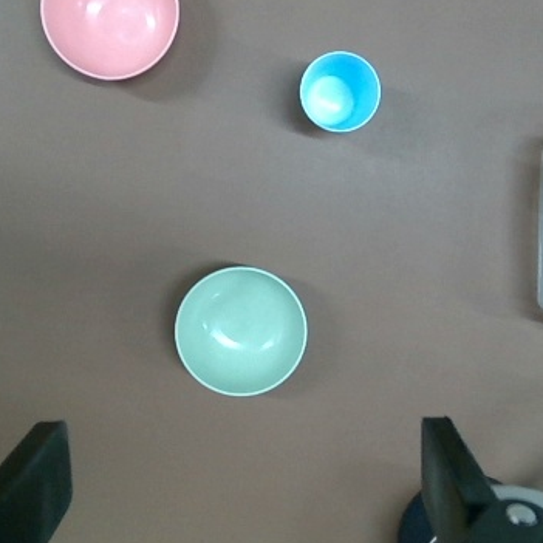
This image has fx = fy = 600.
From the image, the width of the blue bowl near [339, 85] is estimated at 8.3 cm.
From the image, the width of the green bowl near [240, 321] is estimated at 13.9 cm.
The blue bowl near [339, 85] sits 63.7 cm from the camera.
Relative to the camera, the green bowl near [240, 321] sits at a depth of 65.5 cm.
